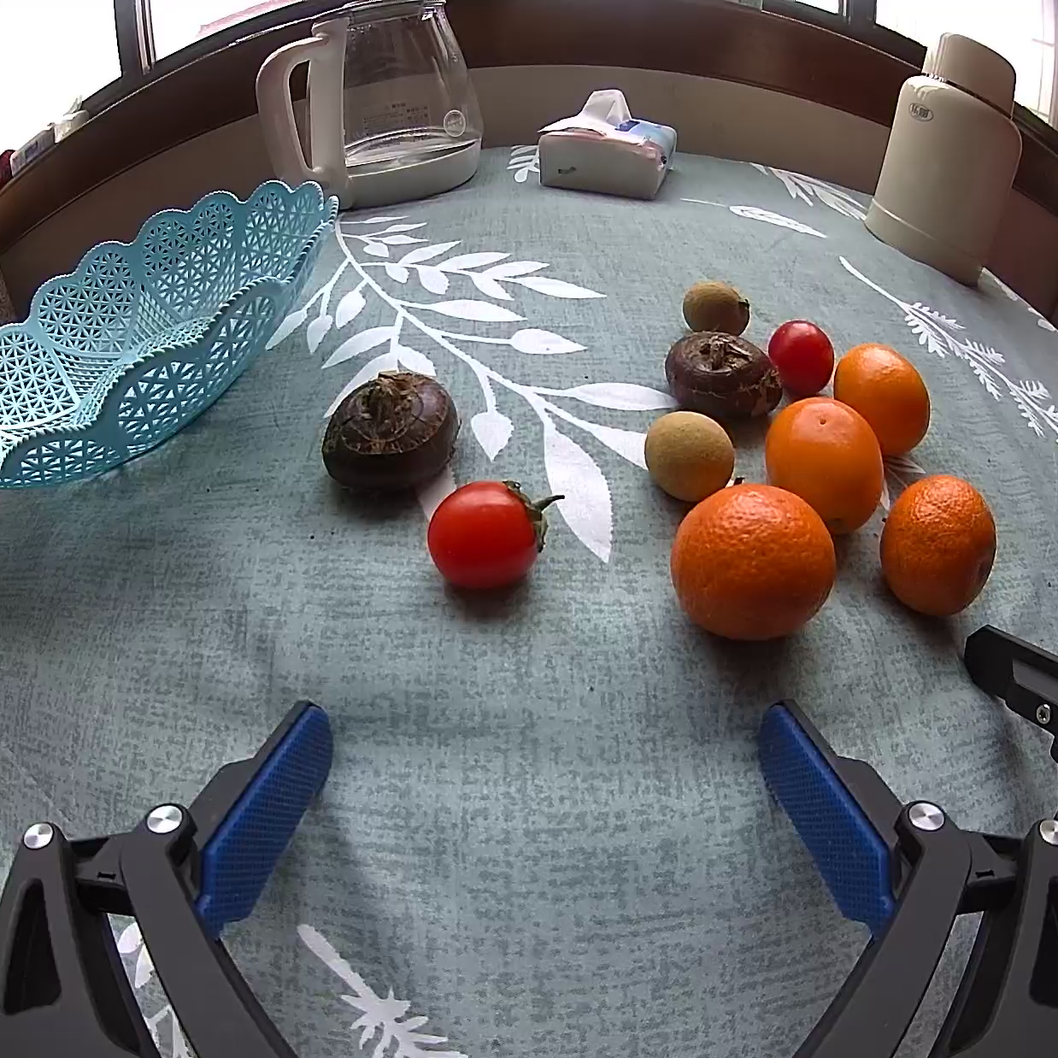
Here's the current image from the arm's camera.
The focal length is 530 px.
* **the light blue lattice basket at x=126, y=344 observed depth:** 0.208 meters
* **the red tomato at x=487, y=530 width estimate:** 0.027 meters
* **distance from camera to the red tomato at x=487, y=530:** 0.121 meters
